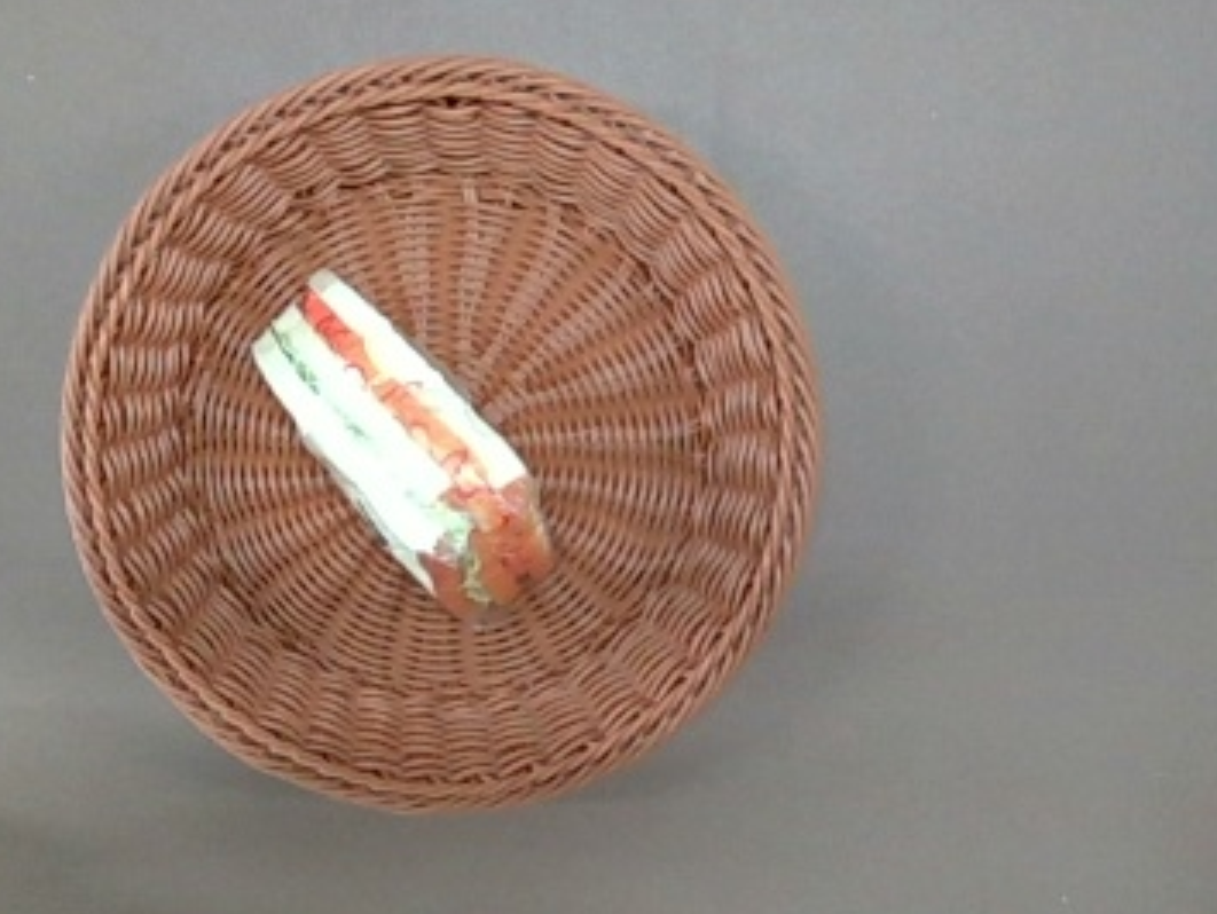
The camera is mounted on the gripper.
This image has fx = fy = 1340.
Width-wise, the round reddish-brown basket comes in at 29.2 centimetres.
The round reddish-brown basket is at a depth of 55.5 centimetres.
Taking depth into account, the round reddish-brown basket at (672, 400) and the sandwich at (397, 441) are 14.1 centimetres apart.
